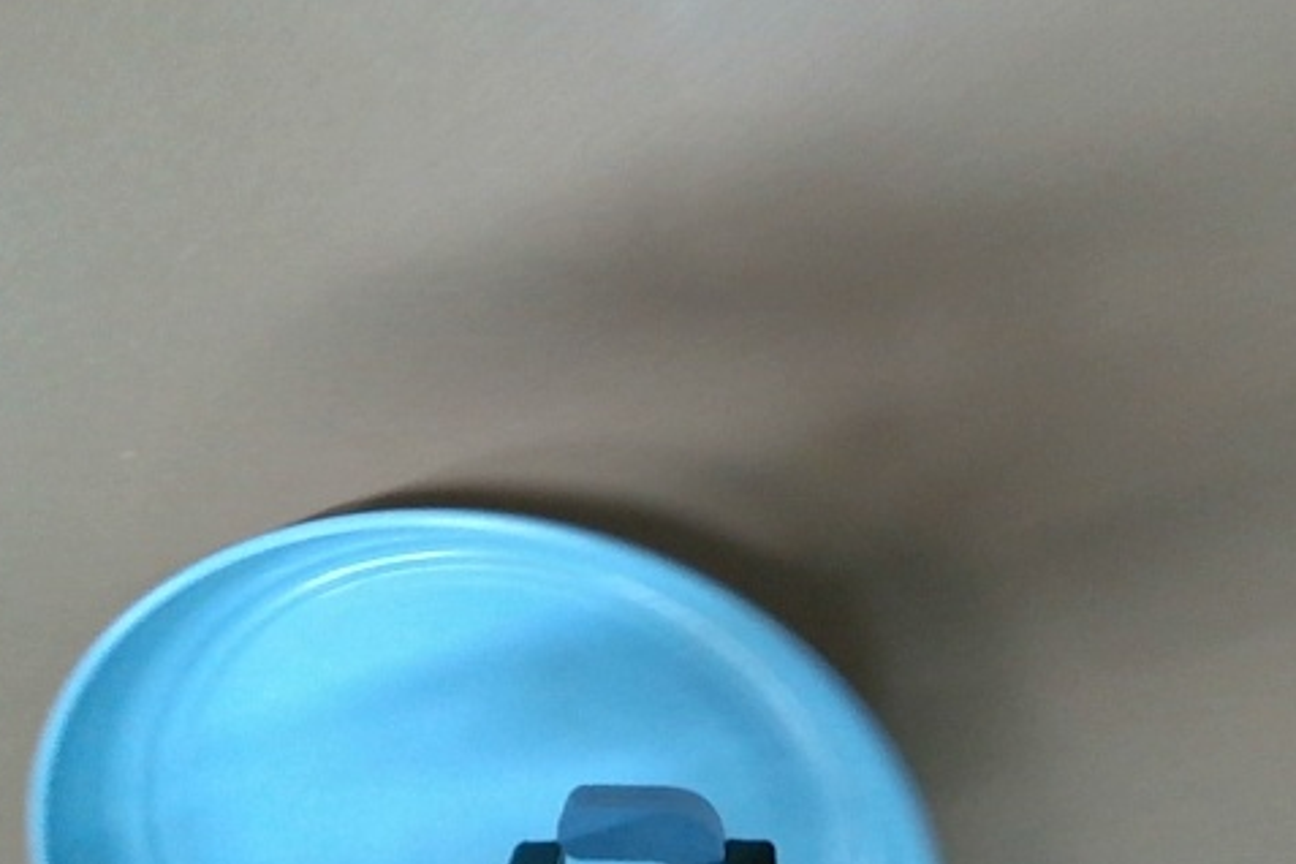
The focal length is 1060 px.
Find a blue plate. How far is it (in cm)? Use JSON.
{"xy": [297, 764], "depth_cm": 23.8}
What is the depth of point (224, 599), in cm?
21.6
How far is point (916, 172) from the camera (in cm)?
18.8
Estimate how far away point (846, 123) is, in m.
0.19
